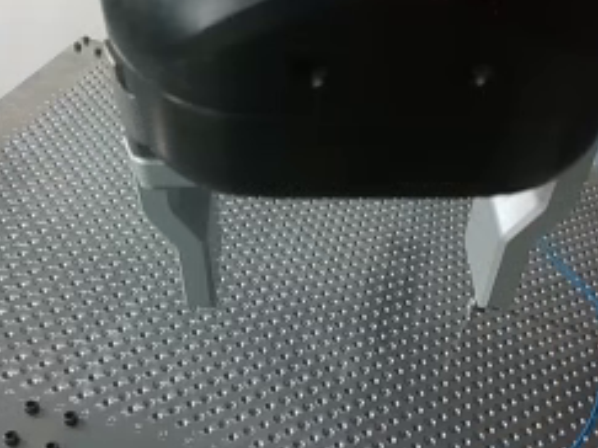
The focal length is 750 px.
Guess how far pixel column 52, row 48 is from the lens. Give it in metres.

1.644 m

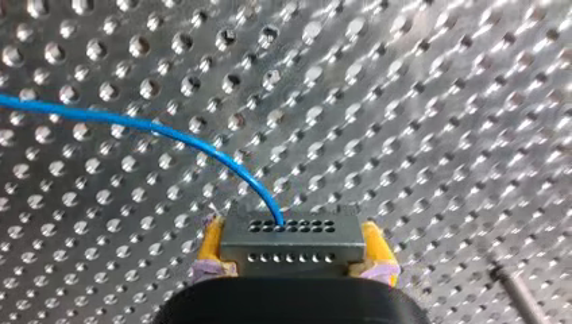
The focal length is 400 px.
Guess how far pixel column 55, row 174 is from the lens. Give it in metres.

0.223 m

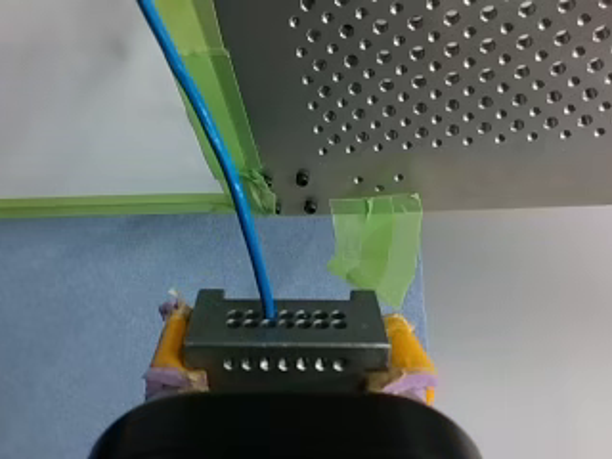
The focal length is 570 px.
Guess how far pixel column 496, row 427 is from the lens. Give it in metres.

0.756 m

